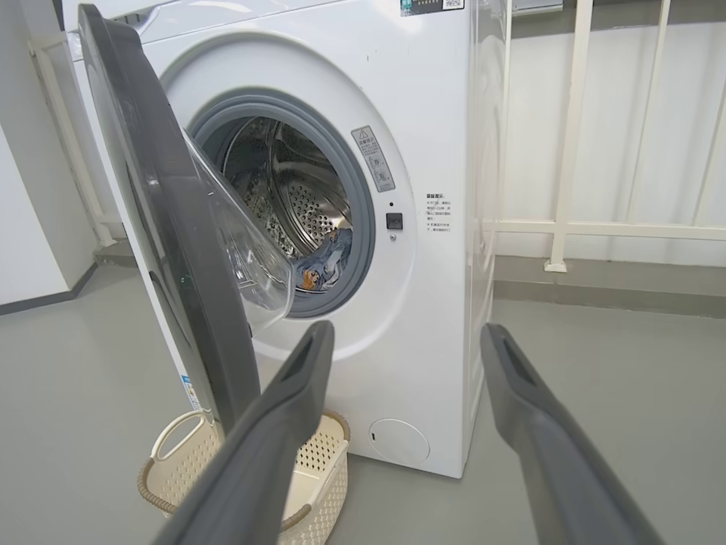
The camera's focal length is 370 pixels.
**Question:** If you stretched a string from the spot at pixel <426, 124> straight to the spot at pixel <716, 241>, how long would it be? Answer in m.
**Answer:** About 1.274 m.

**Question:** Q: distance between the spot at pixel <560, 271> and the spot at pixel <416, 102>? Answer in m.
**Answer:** Close to 1.021 m.

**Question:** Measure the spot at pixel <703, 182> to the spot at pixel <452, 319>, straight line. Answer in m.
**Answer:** Roughly 1.023 m in a straight line.

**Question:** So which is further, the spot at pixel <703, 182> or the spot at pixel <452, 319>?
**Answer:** The spot at pixel <703, 182> is further.

